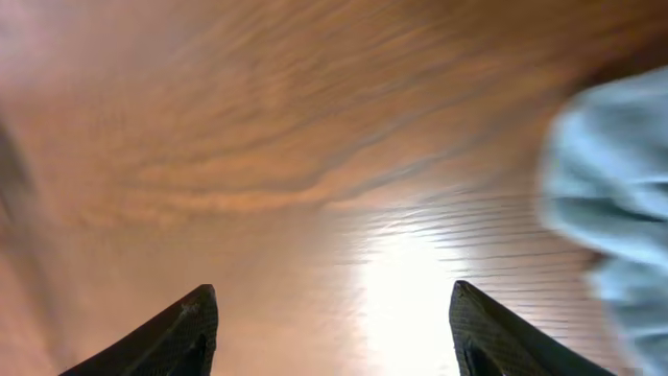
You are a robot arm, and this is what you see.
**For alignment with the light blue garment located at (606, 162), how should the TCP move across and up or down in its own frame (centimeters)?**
Right 10.5cm / up 2.7cm.

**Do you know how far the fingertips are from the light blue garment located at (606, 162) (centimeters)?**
11.8cm.

